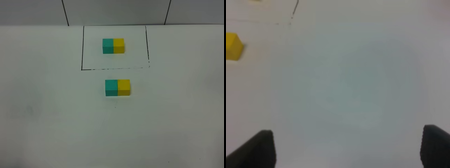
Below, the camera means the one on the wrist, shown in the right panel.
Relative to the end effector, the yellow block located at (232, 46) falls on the left.
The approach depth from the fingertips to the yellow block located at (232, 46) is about 30.8 cm.
